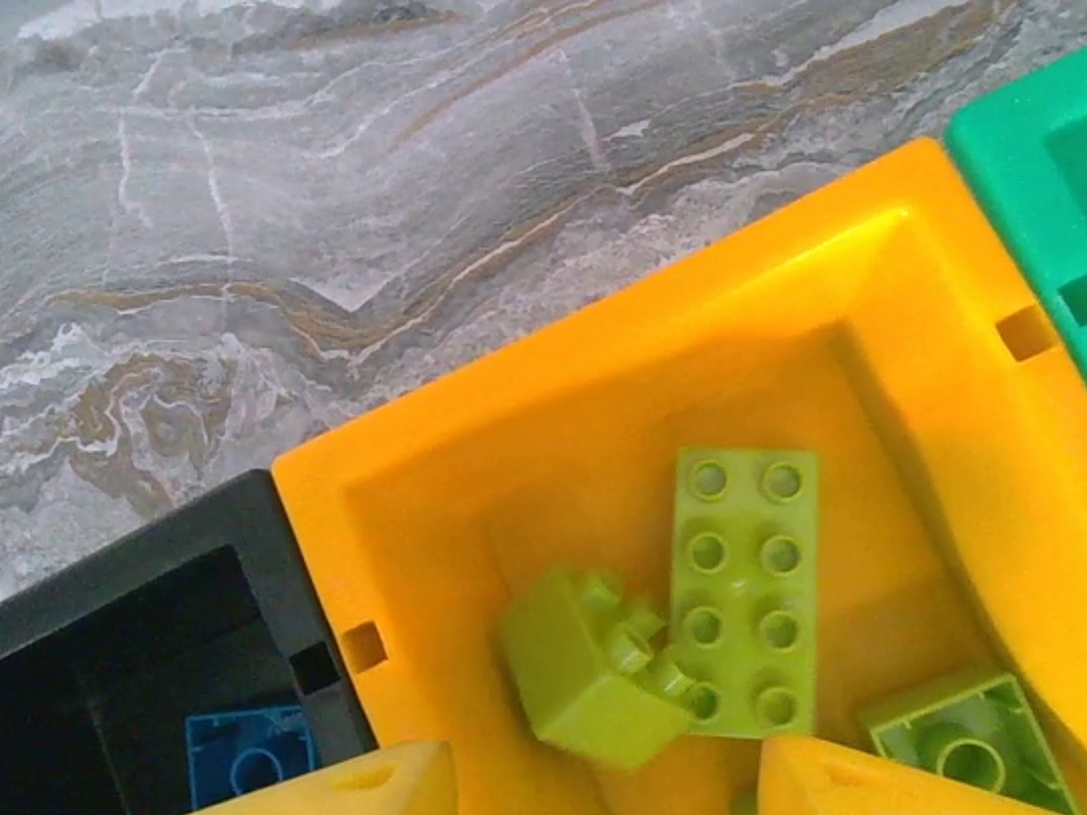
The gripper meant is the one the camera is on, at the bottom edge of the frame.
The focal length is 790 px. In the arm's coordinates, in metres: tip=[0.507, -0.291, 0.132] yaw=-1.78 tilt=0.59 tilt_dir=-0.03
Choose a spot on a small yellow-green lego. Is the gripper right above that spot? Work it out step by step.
Small yellow-green lego: at (592, 667)
Spot straight below the gripper: (643, 704)
Gap right in the image: about -0.009 m
Gap up in the image: about 0.008 m
Image right, in the arm's axes = (cos(yaw), sin(yaw)) = (cos(-1.78), sin(-1.78)) = (-0.208, -0.978)
Image up, in the arm's axes = (-sin(yaw), cos(yaw)) = (0.978, -0.208)
Move = gap right * image right + gap up * image up = -0.009 * (-0.208, -0.978) + 0.008 * (0.978, -0.208) = (0.010, 0.007) m
New position = tip + move = (0.507, -0.291) + (0.010, 0.007) = (0.517, -0.284) m
Length of the move = sqrt(0.010^2 + 0.007^2) = 0.012 m
Lined up (within 0.02 m)? 0.012 < 0.02, so yes
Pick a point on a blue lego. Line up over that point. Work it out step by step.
Blue lego: at (250, 751)
Spot straight below the gripper: (643, 704)
Gap right in the image: about -0.094 m
Gap up in the image: about -0.015 m
Image right, in the arm's axes = (cos(yaw), sin(yaw)) = (cos(-1.78), sin(-1.78)) = (-0.208, -0.978)
Image up, in the arm's axes = (-sin(yaw), cos(yaw)) = (0.978, -0.208)
Move = gap right * image right + gap up * image up = -0.094 * (-0.208, -0.978) + (-0.015) * (0.978, -0.208) = (0.005, 0.095) m
New position = tip + move = (0.507, -0.291) + (0.005, 0.095) = (0.512, -0.196) m
Length of the move = sqrt(0.005^2 + 0.095^2) = 0.095 m
Lined up already (within 0.02 m)? 0.095 >= 0.02, so no
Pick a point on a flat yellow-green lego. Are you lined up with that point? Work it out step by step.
Flat yellow-green lego: at (747, 584)
Spot straight below the gripper: (643, 704)
Gap right in the image: about 0.023 m
Gap up in the image: about 0.023 m
Image right, in the arm's axes = (cos(yaw), sin(yaw)) = (cos(-1.78), sin(-1.78)) = (-0.208, -0.978)
Image up, in the arm's axes = (-sin(yaw), cos(yaw)) = (0.978, -0.208)
Move = gap right * image right + gap up * image up = 0.023 * (-0.208, -0.978) + 0.023 * (0.978, -0.208) = (0.018, -0.027) m
New position = tip + move = (0.507, -0.291) + (0.018, -0.027) = (0.525, -0.318) m
Length of the move = sqrt(0.018^2 + (-0.027)^2) = 0.032 m
Lined up (within 0.02 m)? 0.032 >= 0.02, so no
